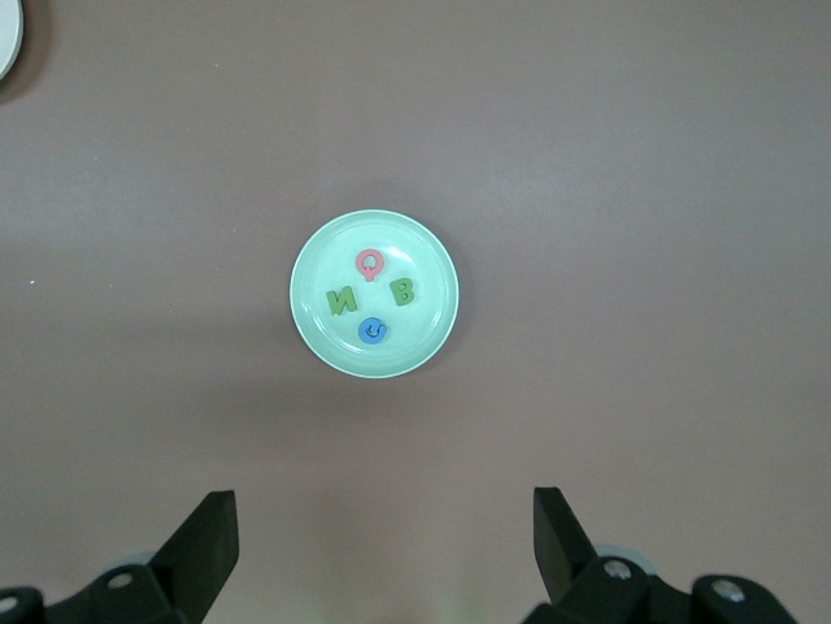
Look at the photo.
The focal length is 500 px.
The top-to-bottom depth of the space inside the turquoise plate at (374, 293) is 2.0 centimetres.
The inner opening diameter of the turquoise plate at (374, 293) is 18.6 centimetres.
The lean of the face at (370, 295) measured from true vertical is 90°.
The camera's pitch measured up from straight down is 7°.
